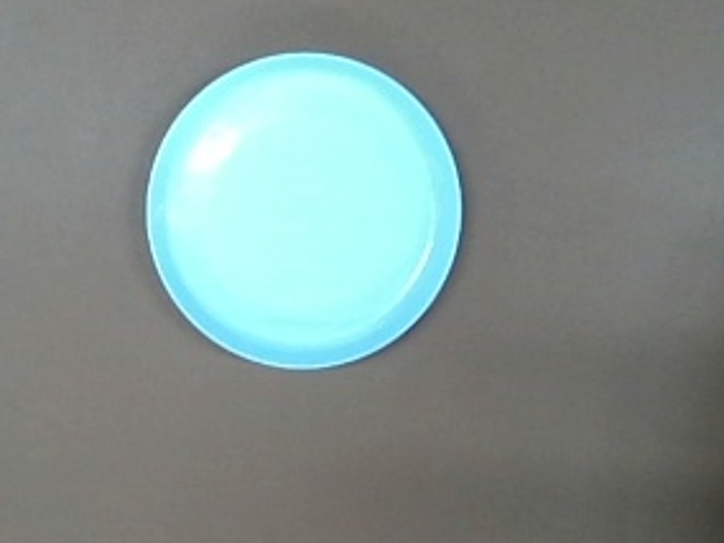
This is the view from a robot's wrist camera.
estimated width of the blue plate @ (304,210) - 188 mm
